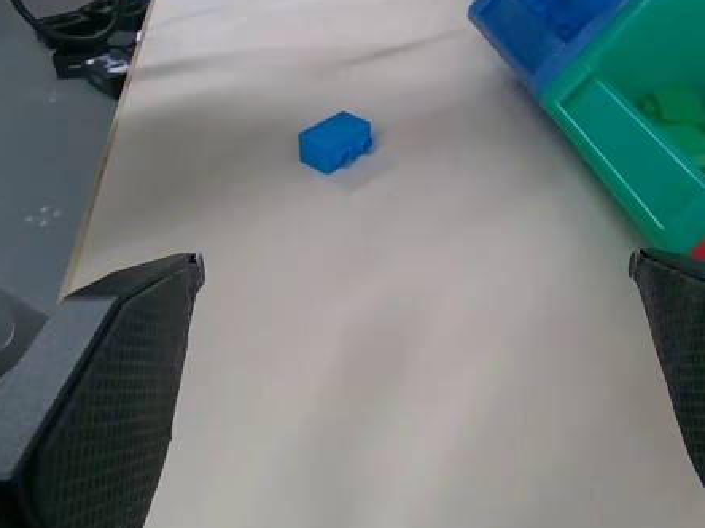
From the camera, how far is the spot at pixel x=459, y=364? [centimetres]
Roughly 20.4 cm

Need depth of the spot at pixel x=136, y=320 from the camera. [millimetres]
Roughly 78 mm

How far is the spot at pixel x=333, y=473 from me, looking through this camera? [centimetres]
Roughly 17.9 cm

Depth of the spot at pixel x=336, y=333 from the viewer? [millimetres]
Roughly 218 mm

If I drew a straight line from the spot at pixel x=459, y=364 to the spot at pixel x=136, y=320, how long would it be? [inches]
Roughly 5.6 in

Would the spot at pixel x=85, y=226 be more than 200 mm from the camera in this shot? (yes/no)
Yes

